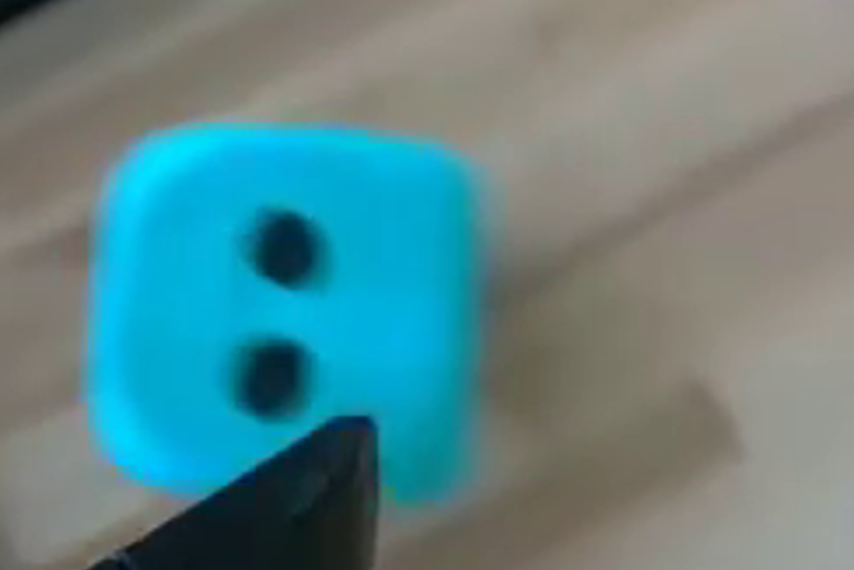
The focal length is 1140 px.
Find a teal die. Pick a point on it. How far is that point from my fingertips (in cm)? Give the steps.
Where the fingertips would meet: pixel (650, 457), depth ~ 11.0 cm
Teal die: pixel (274, 302), depth ~ 24.0 cm
Ahead = object depth - fingertip depth = 24.0 - 11.0 = 13.0 cm
Right of the fingertips ~ -6.7 cm
Down from the fingertips ~ -1.0 cm
Straight-line distance = sqrt(ahead**2 + right**2 + down**2) = sqrt(13.0**2 + (-6.7)**2 + (-1.0)**2) = 14.7 cm
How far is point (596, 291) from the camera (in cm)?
32.2
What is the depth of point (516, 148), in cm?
32.6
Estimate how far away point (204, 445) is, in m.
0.236
